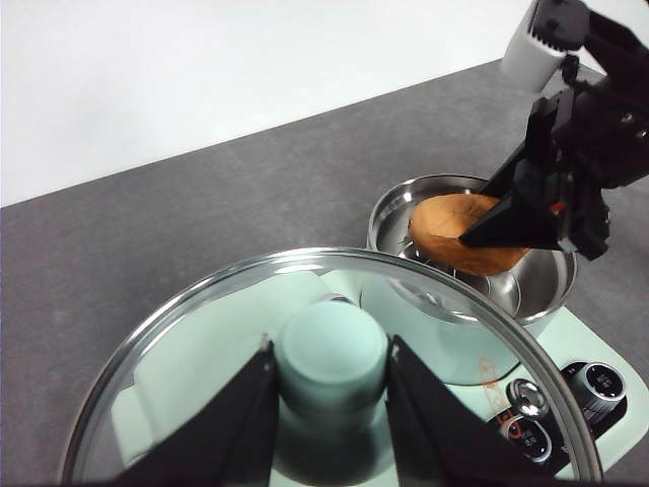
I'm trying to tell which is farther from the camera, the steamer near (543, 279) or the surface at (230, 114). Reply in plain English.

Farther: the surface at (230, 114)

I'm trying to tell which is farther from the camera, the lid near (184, 346) or the surface at (626, 122). Reply in plain English.

Farther: the surface at (626, 122)

I'm trying to tell which is farther from the camera, the surface at (214, 148) or the surface at (567, 215). Reply in plain English.

Farther: the surface at (214, 148)

I'm trying to tell which is farther from the camera, the surface at (440, 52) or the surface at (250, 431). Reply in plain English.

Farther: the surface at (440, 52)

From the camera, how far is the surface at (94, 284)? Reply in plain English.

0.486 m from the camera.

